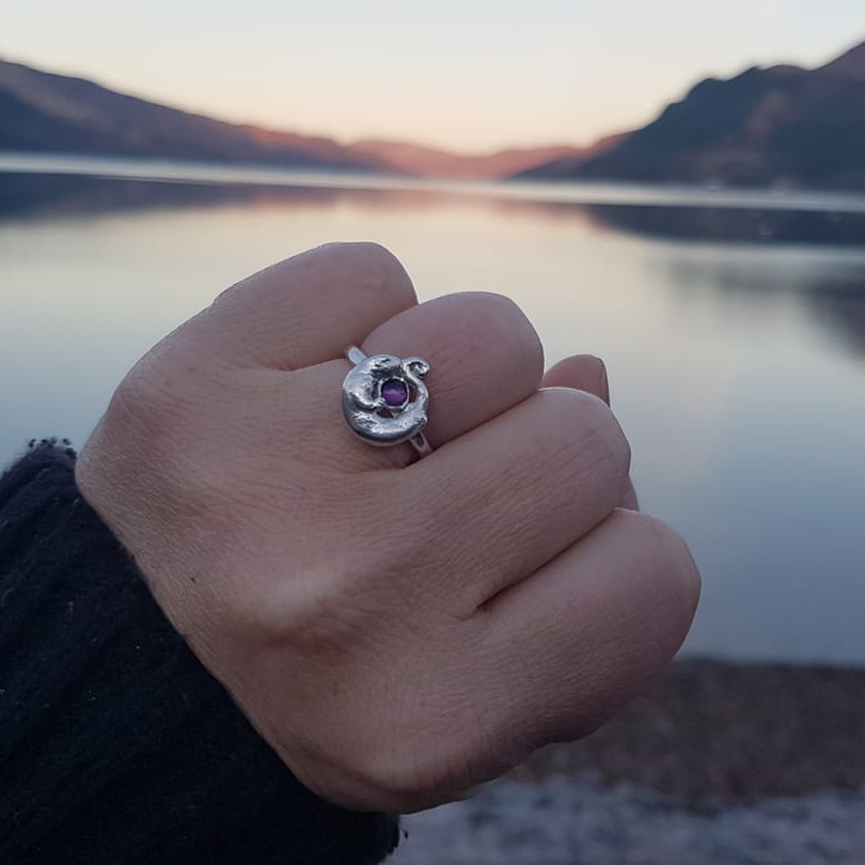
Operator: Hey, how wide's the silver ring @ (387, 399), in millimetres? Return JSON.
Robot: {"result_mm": 19}
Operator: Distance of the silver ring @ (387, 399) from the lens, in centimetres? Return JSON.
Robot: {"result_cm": 20.8}
